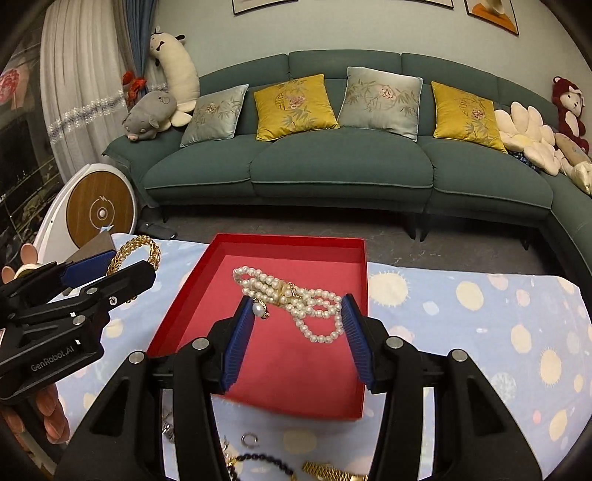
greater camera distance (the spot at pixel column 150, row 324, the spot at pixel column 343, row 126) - The spot at pixel column 343, row 126
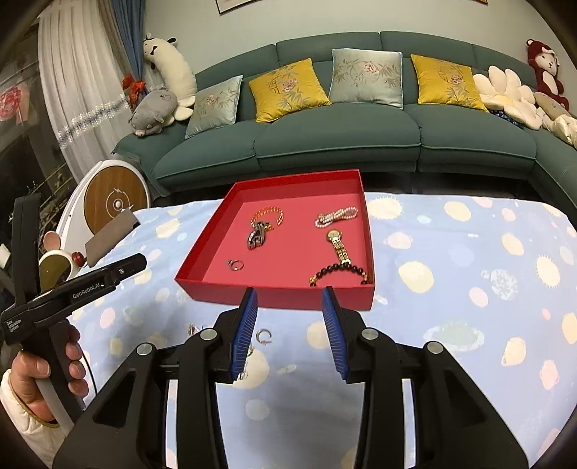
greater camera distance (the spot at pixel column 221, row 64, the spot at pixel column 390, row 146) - The spot at pixel column 221, row 64
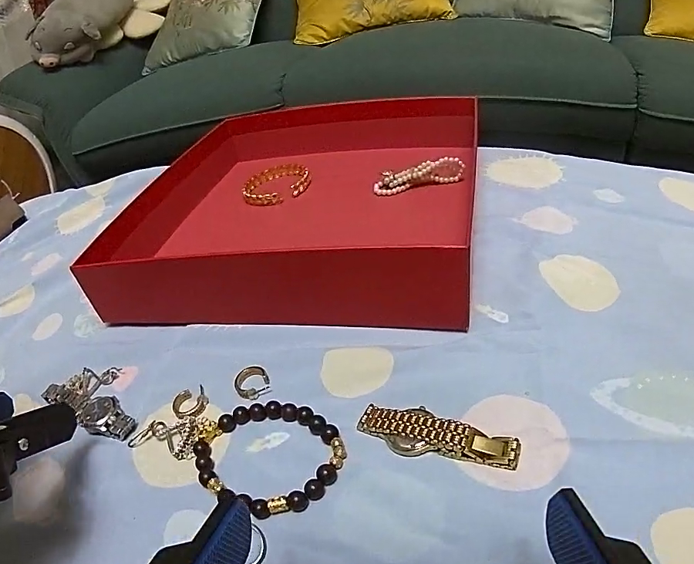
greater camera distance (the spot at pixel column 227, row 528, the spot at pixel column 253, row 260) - The spot at pixel column 253, row 260
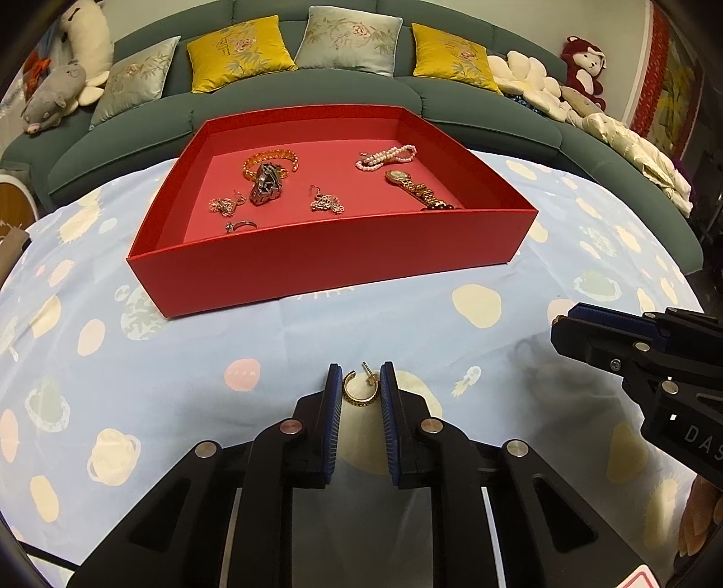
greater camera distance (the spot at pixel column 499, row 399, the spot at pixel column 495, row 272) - The spot at pixel column 495, row 272
